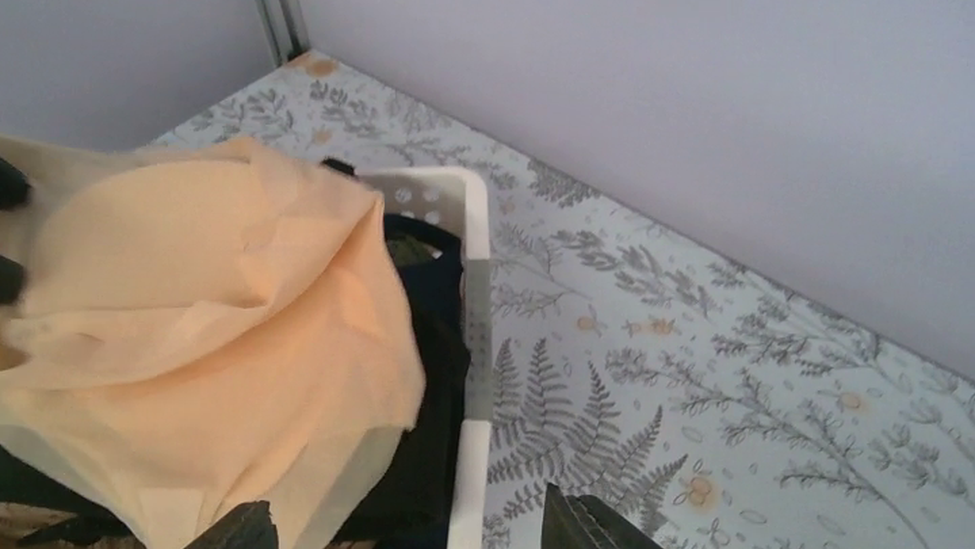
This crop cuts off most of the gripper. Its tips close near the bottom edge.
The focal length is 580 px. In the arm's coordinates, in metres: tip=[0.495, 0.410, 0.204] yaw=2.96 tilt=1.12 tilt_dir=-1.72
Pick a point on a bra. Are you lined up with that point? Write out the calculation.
Bra: at (198, 308)
Spot straight below the gripper: below the image
Gap right in the image ≈ -0.080 m
Gap up in the image ≈ 0.093 m
Image right, in the arm's axes = (cos(yaw), sin(yaw)) = (cos(2.96), sin(2.96)) = (-0.984, 0.181)
Image up, in the arm's axes = (-sin(yaw), cos(yaw)) = (-0.181, -0.984)
Move = gap right × image right + gap up × image up = -0.080 × (-0.984, 0.181) + 0.093 × (-0.181, -0.984) = (0.062, -0.106) m
New position = tip + move = (0.495, 0.410) + (0.062, -0.106) = (0.557, 0.304) m
Distance to move = √(0.062² + (-0.106)²) = 0.123 m
Lined up (within 0.02 m)? 0.123 ≥ 0.02, so no
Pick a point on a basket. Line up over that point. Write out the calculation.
Basket: at (475, 404)
Spot straight below the gripper: below the image
Gap right in the image ≈ 0.012 m
Gap up in the image ≈ 0.082 m
Image right, in the arm's axes = (cos(yaw), sin(yaw)) = (cos(2.96), sin(2.96)) = (-0.984, 0.181)
Image up, in the arm's axes = (-sin(yaw), cos(yaw)) = (-0.181, -0.984)
Move = gap right × image right + gap up × image up = 0.012 × (-0.984, 0.181) + 0.082 × (-0.181, -0.984) = (-0.027, -0.079) m
New position = tip + move = (0.495, 0.410) + (-0.027, -0.079) = (0.468, 0.331) m
Distance to move = √((-0.027)² + (-0.079)²) = 0.083 m
Already lined up (within 0.02 m)? 0.083 ≥ 0.02, so no
